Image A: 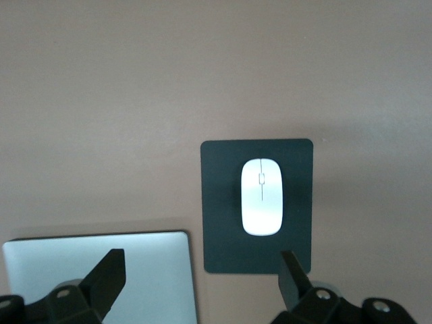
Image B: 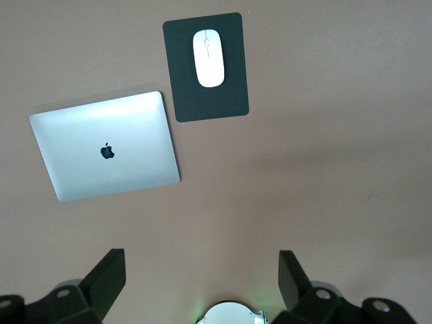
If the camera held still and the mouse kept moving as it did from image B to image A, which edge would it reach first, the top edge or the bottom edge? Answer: the bottom edge
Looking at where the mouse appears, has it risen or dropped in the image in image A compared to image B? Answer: dropped
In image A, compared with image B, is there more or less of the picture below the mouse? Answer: less
